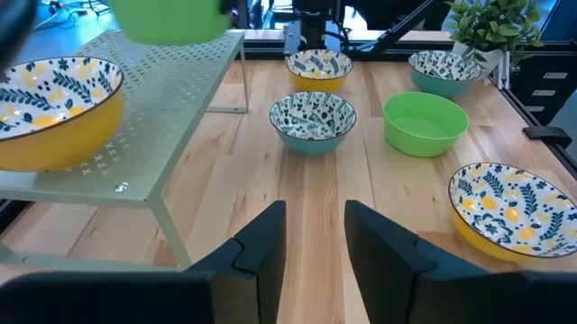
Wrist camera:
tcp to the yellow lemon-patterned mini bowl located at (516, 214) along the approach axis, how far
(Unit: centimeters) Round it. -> 20 cm
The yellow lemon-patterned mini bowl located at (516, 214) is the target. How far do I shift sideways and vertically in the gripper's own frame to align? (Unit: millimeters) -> 249 mm to the right, 112 mm down
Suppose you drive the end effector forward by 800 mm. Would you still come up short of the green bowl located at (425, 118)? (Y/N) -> N
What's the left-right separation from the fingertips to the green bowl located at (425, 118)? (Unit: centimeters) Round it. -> 21 cm to the right
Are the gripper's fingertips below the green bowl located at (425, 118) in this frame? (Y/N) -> Y
